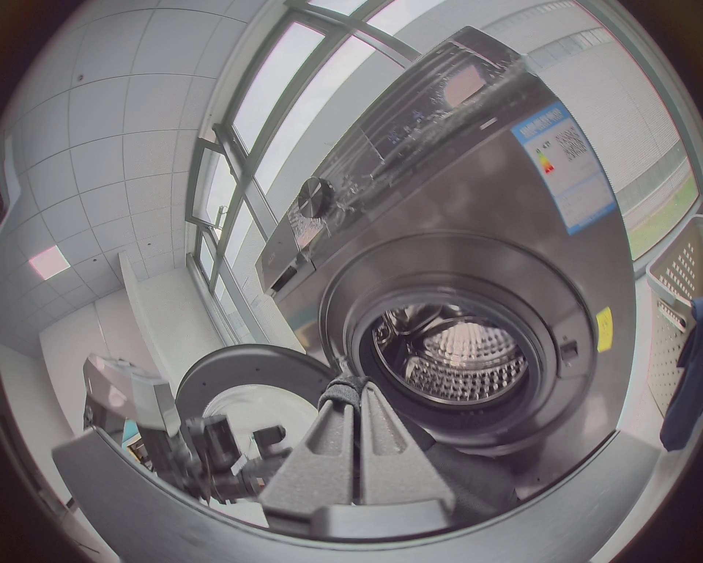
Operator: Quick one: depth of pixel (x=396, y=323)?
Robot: The camera is 0.64 m from pixel (x=396, y=323).
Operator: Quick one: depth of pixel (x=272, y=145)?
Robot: The camera is 1.30 m from pixel (x=272, y=145).
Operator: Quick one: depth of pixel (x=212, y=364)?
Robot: The camera is 0.31 m from pixel (x=212, y=364).
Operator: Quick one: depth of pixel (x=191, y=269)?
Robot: The camera is 3.20 m from pixel (x=191, y=269).
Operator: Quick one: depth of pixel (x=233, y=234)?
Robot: The camera is 2.16 m from pixel (x=233, y=234).
